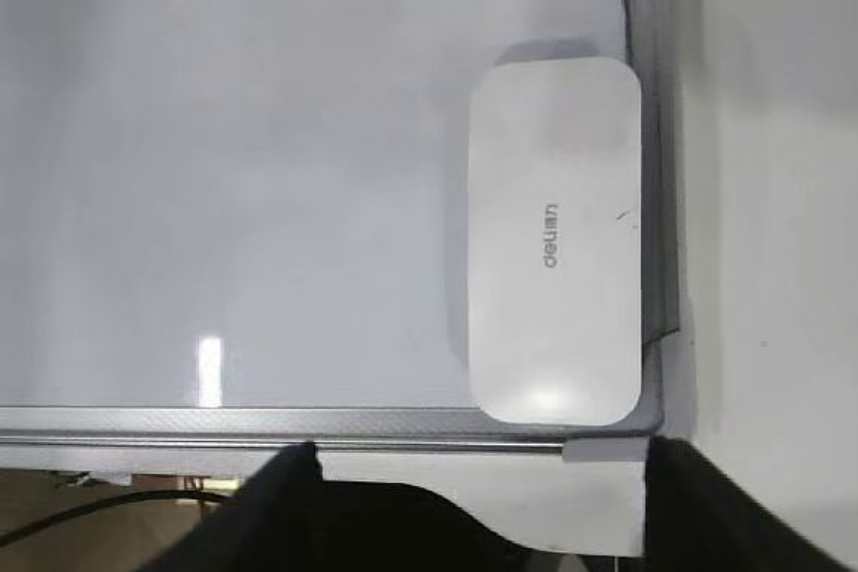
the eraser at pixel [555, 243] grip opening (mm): 59
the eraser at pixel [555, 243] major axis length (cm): 12.9
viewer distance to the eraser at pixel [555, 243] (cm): 25.3
